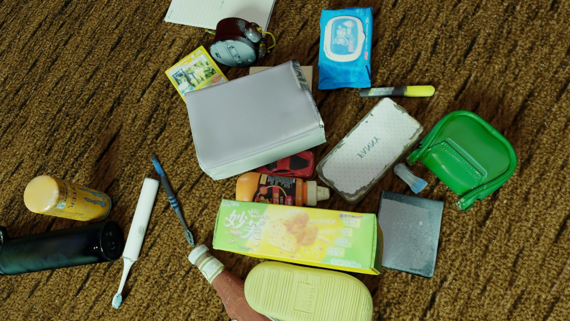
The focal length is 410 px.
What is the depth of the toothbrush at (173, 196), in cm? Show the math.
Opposite edges: (152, 154), (194, 246)
Real span across the view ~ 17.6 cm
Span in the image = sqrt((194 - 152)**2 + (246 - 154)**2) = 101 px
Distance from the camera = focal length * real span / span in the image = 410 * 17.6 / 101 = 71.4 cm
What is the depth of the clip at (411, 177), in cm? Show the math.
Opposite edges: (397, 164), (422, 189)
Real span across the view ~ 5.7 cm
Span in the image = sqrt((422 - 397)**2 + (189 - 164)**2) = 35 px
Distance from the camera = focal length * real span / span in the image = 410 * 5.7 / 35 = 66.8 cm
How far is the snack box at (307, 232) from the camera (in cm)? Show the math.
Opposite edges: (215, 224), (383, 245)
Real span across the view ~ 23.8 cm
Span in the image = sqrt((383 - 215)**2 + (245 - 224)**2) = 169 px
Distance from the camera = focal length * real span / span in the image = 410 * 23.8 / 169 = 57.7 cm
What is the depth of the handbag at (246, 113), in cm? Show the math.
Opposite edges: (193, 140), (315, 103)
Real span across the view ~ 20.6 cm
Span in the image = sqrt((315 - 193)**2 + (140 - 103)**2) = 127 px
Distance from the camera = focal length * real span / span in the image = 410 * 20.6 / 127 = 66.5 cm
